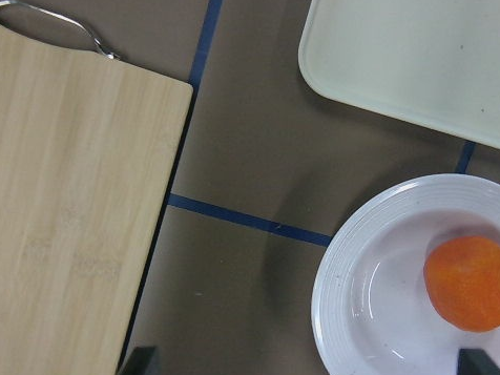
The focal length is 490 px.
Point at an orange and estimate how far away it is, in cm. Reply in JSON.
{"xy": [471, 274], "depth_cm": 38.4}
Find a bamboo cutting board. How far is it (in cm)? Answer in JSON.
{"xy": [54, 141], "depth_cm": 38.1}
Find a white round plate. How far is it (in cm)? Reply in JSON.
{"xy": [387, 348], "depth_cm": 43.7}
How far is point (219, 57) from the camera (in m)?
0.390
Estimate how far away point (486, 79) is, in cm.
41.5
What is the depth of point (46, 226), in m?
0.390
